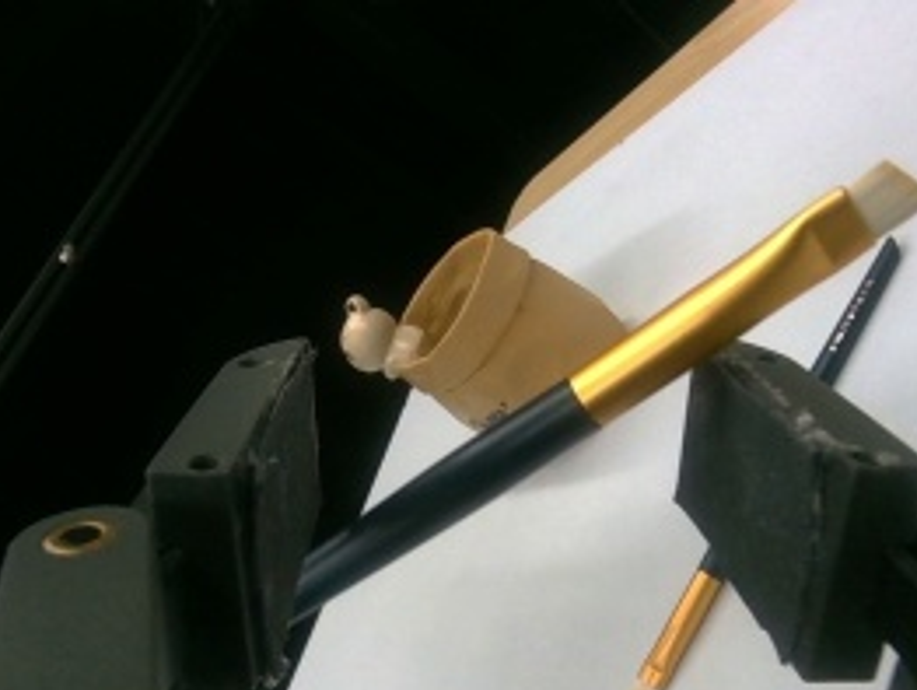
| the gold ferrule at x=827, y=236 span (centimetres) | 4 |
